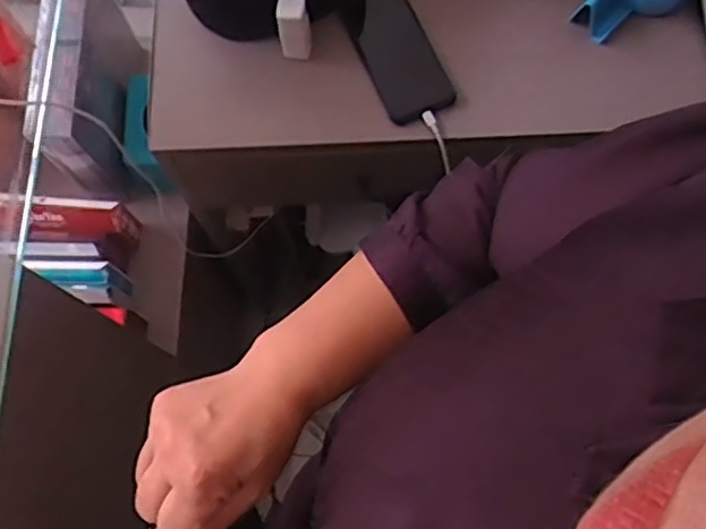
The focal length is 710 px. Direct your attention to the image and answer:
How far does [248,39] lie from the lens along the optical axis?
783mm

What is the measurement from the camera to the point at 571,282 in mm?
304

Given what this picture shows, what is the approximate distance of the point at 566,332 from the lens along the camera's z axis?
0.958 feet

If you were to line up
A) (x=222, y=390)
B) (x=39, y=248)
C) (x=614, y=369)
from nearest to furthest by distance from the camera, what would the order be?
1. (x=614, y=369)
2. (x=222, y=390)
3. (x=39, y=248)

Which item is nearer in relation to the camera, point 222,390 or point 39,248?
point 222,390

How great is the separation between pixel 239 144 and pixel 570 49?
1.290ft

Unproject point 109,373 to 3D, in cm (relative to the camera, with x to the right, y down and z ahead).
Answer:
(-32.1, 14.4, 93.6)

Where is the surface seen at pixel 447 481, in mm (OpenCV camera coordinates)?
(40, 92, 299)

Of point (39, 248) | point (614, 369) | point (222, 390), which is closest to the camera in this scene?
point (614, 369)

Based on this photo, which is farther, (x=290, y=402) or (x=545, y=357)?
(x=290, y=402)

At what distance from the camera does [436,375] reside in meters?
0.346

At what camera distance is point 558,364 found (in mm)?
287

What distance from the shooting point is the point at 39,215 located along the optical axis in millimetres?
968

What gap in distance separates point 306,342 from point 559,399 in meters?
0.198

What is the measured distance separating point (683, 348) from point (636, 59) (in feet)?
2.130

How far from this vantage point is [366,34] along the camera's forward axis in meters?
0.796

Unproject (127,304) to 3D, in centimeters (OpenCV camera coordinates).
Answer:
(-32.1, 5.7, 101.2)

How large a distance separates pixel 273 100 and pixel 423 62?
17.2cm

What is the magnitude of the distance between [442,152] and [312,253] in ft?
1.794

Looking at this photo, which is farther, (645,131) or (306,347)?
(306,347)

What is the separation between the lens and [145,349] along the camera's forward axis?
3.153ft

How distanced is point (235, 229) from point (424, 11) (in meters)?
0.435

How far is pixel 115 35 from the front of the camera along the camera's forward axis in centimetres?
109.3
